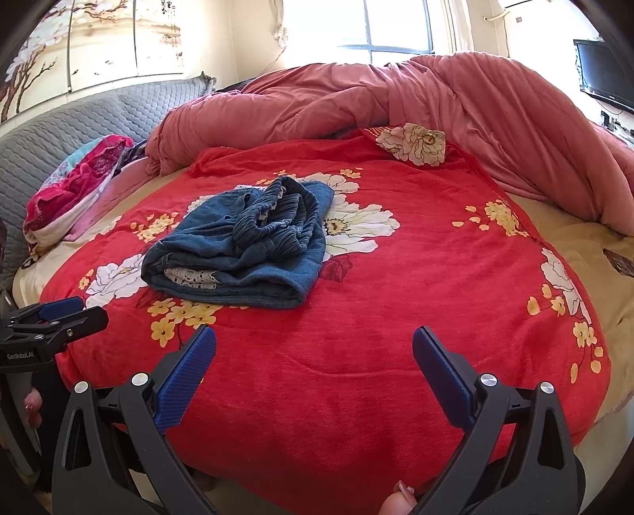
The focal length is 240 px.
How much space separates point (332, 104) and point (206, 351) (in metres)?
0.614

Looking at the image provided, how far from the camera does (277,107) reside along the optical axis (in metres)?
0.593

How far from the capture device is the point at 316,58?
220.8cm

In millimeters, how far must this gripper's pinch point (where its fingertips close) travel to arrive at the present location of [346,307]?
62

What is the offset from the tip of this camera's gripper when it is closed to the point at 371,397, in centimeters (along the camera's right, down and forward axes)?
(3.2, 4.5, -0.3)

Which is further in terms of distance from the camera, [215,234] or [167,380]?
[215,234]

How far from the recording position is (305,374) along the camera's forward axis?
0.144m

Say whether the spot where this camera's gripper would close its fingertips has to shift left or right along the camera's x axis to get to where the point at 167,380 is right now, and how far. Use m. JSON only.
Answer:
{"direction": "left", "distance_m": 0.053}

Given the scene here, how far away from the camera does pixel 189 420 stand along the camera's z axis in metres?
0.122

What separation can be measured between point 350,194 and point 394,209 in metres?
0.081

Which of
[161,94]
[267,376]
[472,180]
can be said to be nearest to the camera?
[267,376]

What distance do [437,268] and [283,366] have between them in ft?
0.540

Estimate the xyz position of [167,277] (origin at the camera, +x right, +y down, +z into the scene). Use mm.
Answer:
(-156, 18, 223)

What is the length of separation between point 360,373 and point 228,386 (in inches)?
3.45

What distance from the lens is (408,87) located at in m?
0.452

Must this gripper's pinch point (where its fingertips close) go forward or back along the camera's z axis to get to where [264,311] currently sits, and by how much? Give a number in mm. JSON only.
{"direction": "forward", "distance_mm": 63}

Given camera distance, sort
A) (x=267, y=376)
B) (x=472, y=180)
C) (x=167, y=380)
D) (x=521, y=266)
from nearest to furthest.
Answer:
(x=167, y=380) → (x=267, y=376) → (x=521, y=266) → (x=472, y=180)

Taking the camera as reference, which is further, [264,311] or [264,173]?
[264,173]

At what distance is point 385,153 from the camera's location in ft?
1.644

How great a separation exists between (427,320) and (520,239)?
0.205 meters

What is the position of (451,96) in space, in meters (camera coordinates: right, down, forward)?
(0.337, -0.405, 0.427)

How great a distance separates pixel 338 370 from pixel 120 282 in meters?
0.296

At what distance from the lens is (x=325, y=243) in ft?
0.892

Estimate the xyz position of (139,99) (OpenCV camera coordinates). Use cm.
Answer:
(-109.2, -100.5, 95.4)

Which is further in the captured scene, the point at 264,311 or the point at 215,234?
the point at 215,234

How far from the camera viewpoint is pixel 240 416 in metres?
0.124

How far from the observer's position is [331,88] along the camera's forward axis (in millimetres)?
595
